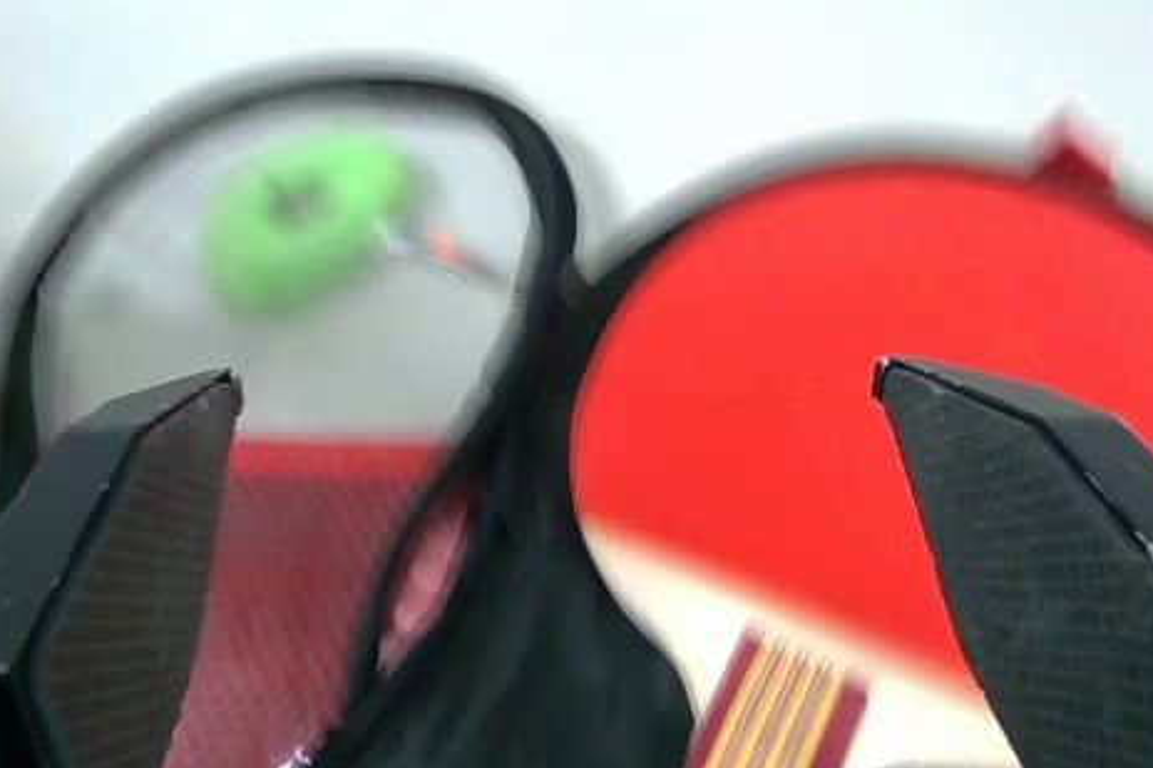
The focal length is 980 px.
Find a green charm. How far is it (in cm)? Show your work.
Pixel: (294, 227)
Edges: (210, 275), (403, 159)
Span in the image = √((403 - 210)² + (275 - 159)²) = 225 px
Real span ≈ 7.7 cm
Depth = focal length × real span / span in the image = 980 × 7.7 / 225 = 33.5 cm
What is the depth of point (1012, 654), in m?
0.081
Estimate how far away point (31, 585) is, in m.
0.064
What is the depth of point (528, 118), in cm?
33.7
